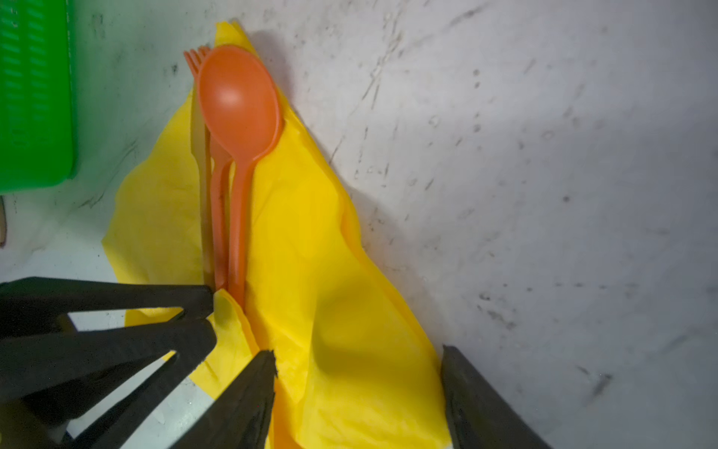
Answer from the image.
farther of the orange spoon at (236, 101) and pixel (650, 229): the orange spoon at (236, 101)
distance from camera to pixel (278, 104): 11.0 cm
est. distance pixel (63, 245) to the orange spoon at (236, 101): 28.2 cm
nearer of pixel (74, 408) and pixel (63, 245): pixel (74, 408)
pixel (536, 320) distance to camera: 8.3 cm
